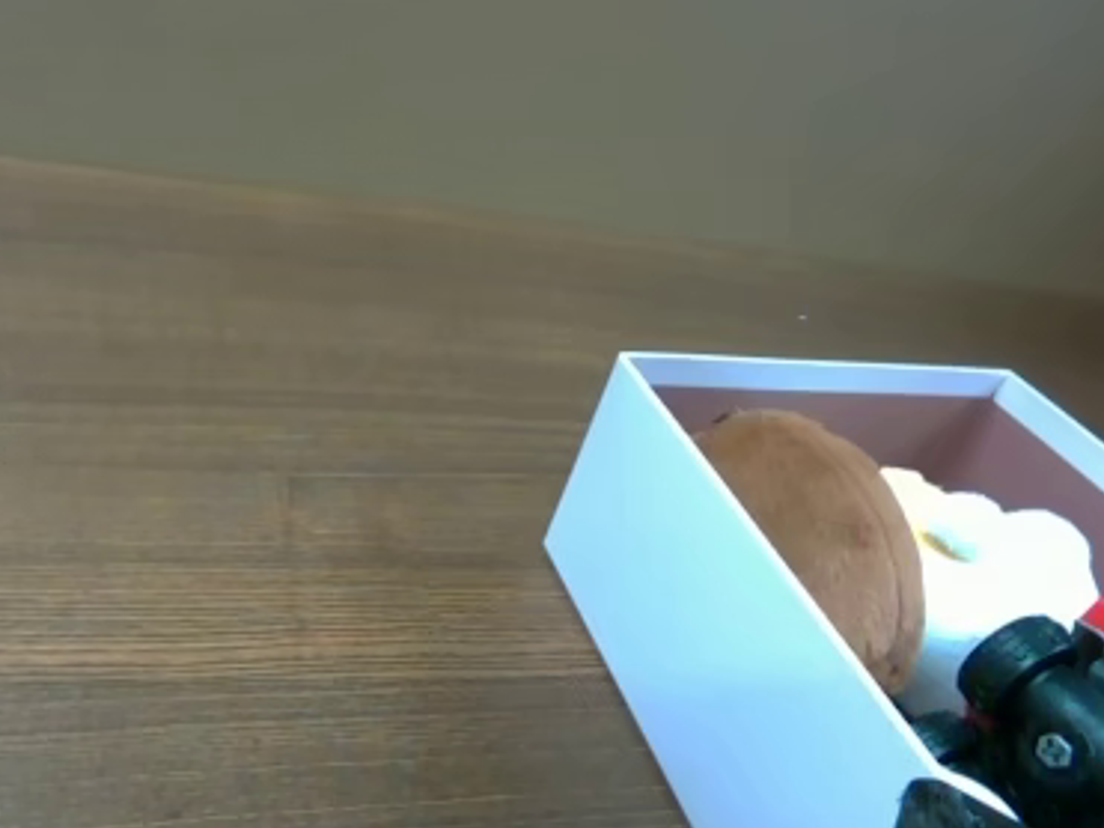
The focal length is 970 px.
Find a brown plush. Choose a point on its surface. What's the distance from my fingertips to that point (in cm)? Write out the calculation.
Where the fingertips would meet: pixel (420, 826), depth ≈ 9.5 cm
Brown plush: pixel (801, 478), depth ≈ 30.2 cm
Ahead = object depth - fingertip depth = 30.2 - 9.5 = 20.7 cm
Right of the fingertips ≈ 11.7 cm
Down from the fingertips ≈ -3.6 cm
Straight-line distance = √(ahead² + right² + down²) = √(20.7² + 11.7² + (-3.6)²) = 24.0 cm
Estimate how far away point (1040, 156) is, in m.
0.69
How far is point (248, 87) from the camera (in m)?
0.55
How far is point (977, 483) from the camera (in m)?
0.41
